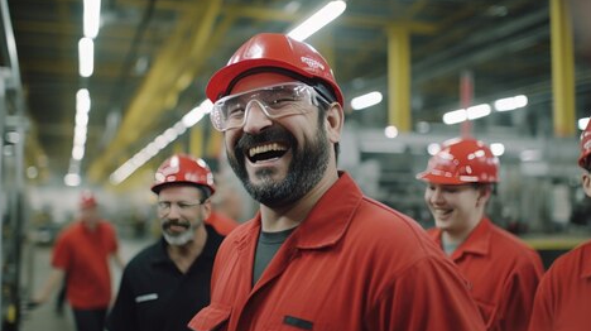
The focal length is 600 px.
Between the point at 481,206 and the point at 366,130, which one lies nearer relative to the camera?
the point at 481,206

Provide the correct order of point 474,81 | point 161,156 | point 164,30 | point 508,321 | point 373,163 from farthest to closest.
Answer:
1. point 161,156
2. point 474,81
3. point 164,30
4. point 373,163
5. point 508,321

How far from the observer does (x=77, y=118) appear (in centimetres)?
1821

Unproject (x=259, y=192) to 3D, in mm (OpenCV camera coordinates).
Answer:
(-101, 77, 1682)

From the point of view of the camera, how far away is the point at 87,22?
7.19 metres

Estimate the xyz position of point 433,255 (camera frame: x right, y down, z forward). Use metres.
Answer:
(0.31, 0.20, 1.34)

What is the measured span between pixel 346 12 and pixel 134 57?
4.96 metres

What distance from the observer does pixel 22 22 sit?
11.5 m

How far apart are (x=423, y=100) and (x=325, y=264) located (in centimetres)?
1804

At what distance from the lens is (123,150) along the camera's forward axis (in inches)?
1023

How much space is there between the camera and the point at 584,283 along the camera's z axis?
87.9 inches

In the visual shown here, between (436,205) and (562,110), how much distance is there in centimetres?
650

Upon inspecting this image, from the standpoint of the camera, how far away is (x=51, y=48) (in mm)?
13644

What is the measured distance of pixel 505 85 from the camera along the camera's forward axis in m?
16.6

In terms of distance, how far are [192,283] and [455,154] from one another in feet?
5.33

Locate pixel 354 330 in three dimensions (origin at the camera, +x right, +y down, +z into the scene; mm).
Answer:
(132, 372, 1334)

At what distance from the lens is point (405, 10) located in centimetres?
1165

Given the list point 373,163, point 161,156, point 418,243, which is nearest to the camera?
point 418,243

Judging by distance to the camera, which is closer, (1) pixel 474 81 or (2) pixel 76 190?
(1) pixel 474 81

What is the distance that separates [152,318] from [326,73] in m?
1.64

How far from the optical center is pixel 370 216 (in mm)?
1527

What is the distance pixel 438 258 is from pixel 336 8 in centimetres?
614
